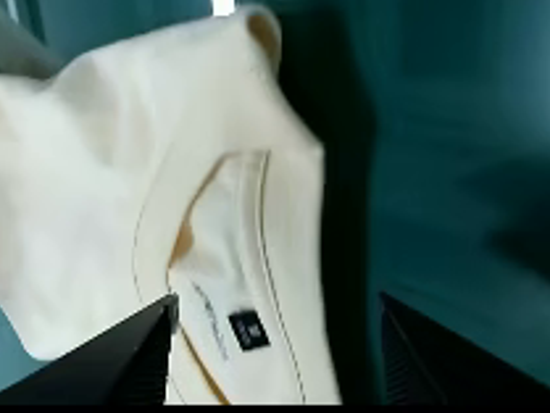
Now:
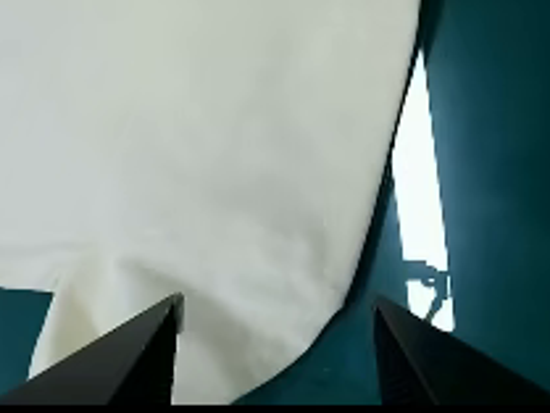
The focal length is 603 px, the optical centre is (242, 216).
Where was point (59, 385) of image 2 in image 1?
on the gripper
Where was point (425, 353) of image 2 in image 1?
on the gripper
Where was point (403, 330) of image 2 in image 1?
on the gripper
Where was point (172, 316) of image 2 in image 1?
on the gripper
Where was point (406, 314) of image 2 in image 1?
on the gripper
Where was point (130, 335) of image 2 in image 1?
on the gripper
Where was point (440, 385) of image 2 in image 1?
on the gripper
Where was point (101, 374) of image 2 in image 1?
on the gripper
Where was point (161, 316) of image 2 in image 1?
on the gripper
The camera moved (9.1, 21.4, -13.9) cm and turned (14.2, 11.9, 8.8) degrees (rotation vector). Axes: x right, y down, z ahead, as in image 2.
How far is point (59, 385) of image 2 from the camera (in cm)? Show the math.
In image 1: it moves with the camera, so can't triangulate
Estimated depth ≈ 10.6 cm
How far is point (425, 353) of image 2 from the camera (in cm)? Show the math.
In image 1: it moves with the camera, so can't triangulate
Estimated depth ≈ 13.4 cm
